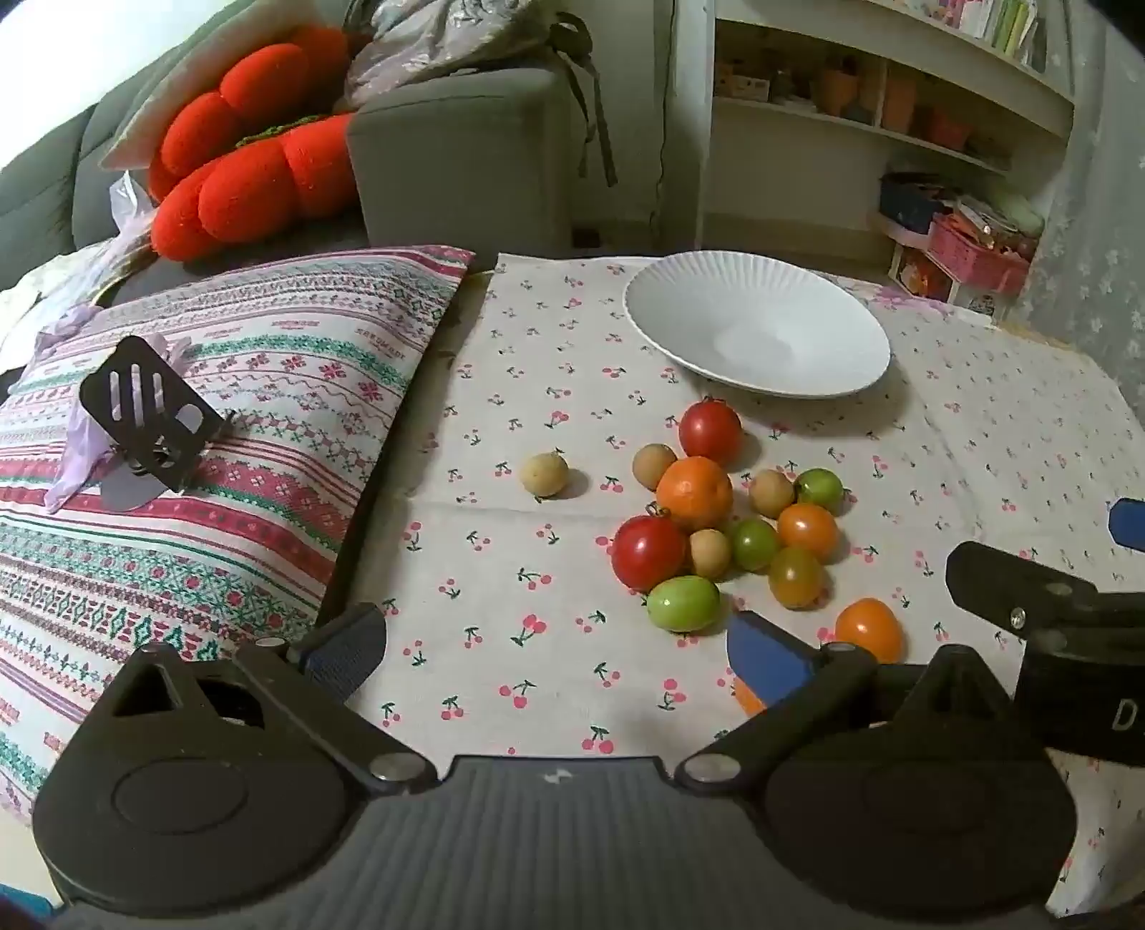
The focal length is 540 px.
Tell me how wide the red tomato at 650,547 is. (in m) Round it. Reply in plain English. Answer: Best guess: 0.04 m.
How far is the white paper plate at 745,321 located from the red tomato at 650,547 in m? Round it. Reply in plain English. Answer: Around 0.27 m, point to point.
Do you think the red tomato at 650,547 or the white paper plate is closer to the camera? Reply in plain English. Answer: The red tomato.
